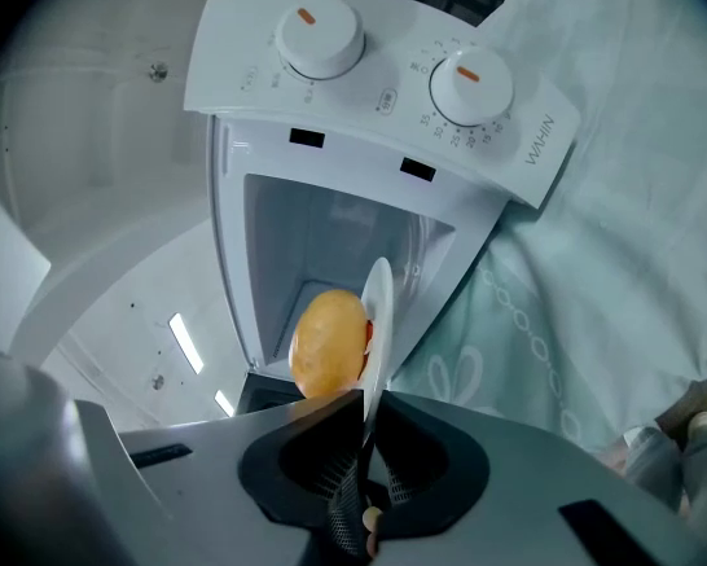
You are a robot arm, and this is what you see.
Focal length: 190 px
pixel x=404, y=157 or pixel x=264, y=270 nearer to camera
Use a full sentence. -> Looking at pixel x=404, y=157 and pixel x=264, y=270, what sits nearer the lens is pixel x=404, y=157.
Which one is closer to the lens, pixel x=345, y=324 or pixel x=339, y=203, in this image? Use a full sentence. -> Pixel x=345, y=324 and pixel x=339, y=203 differ in depth, and the closer of them is pixel x=345, y=324.
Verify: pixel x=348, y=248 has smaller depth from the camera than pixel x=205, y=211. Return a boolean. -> True
